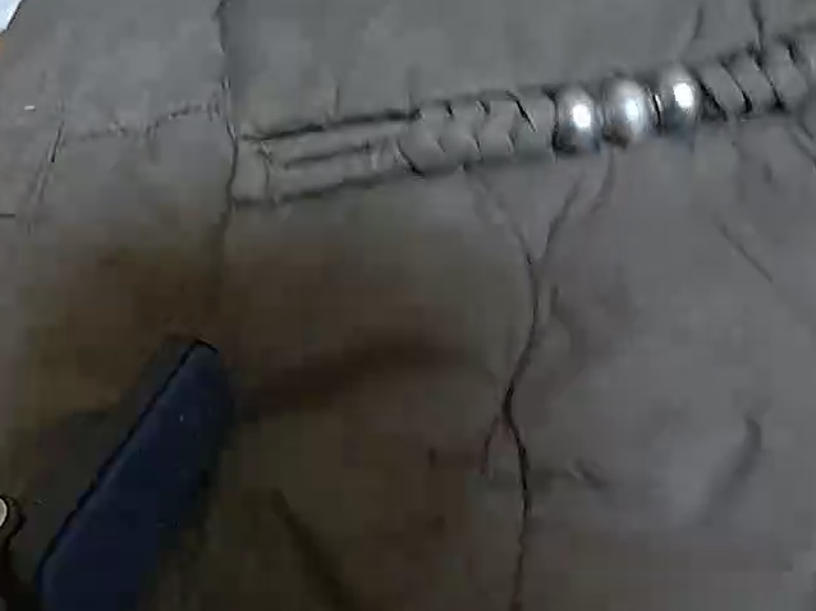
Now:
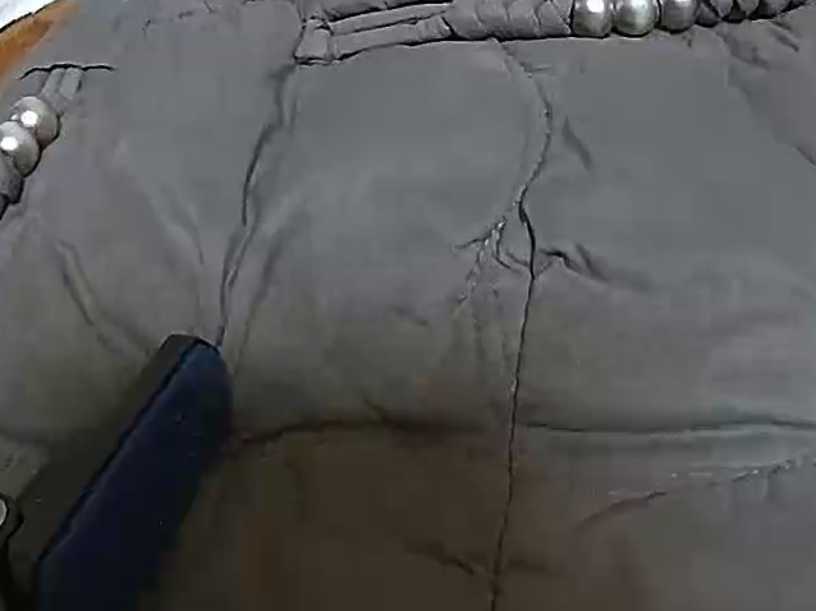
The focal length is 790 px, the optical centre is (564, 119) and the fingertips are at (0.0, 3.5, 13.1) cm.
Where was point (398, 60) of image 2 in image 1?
[350, 205]
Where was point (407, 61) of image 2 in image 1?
[361, 207]
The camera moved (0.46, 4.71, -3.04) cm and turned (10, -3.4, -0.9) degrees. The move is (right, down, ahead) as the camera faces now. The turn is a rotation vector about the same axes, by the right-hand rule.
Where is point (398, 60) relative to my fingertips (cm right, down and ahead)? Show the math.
Same point in image 1: (350, 205)
Lens distortion: small
Without the rotation = (350, 205) rotated by (-10, 3.4, 0.9) degrees = (391, 343)
Disparity in y = 343 − 60 = 283 px
Pixels from centre = 343 − 119 = 224 px
Depth = (focal length × move down − pixels from centre × move ahead) ÷ disparity = (790 × 4.71 − 224 × (-3.04)) ÷ 283 = (3720.9 − (-680.96)) ÷ 283 = 4401.86 ÷ 283 = 15.6 cm
Right of the camera = (x − centre x) × depth ÷ focal length = (398 − 564) × 15.6 ÷ 790 = -3.3 cm
Down from the camera = (y − centre y) × depth ÷ focal length = (60 − 119) × 15.6 ÷ 790 = -1.2 cm
Offset = (right, down, depth) − fingertips = (-3.3, -1.2, 15.6) − (0.0, 3.5, 13.1) = (-3.3, -4.7, 2.5) cm
Between the fingers? no
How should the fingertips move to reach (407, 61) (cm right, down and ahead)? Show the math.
Same point in image 1: (361, 207)
Lens distortion: small
Without the rotation = (361, 207) rotated by (-10, 3.4, 0.9) degrees = (402, 346)
Disparity in y = 346 − 61 = 285 px
Pixels from centre = 346 − 119 = 227 px
Depth = (focal length × move down − pixels from centre × move ahead) ÷ disparity = (790 × 4.71 − 227 × (-3.04)) ÷ 285 = (3720.9 − (-690.08)) ÷ 285 = 4410.98 ÷ 285 = 15.5 cm
Right of the camera = (x − centre x) × depth ÷ focal length = (407 − 564) × 15.5 ÷ 790 = -3.1 cm
Down from the camera = (y − centre y) × depth ÷ focal length = (61 − 119) × 15.5 ÷ 790 = -1.1 cm
Offset = (right, down, depth) − fingertips = (-3.1, -1.1, 15.5) − (0.0, 3.5, 13.1) = (-3.1, -4.6, 2.4) cm
Between the fingers? no
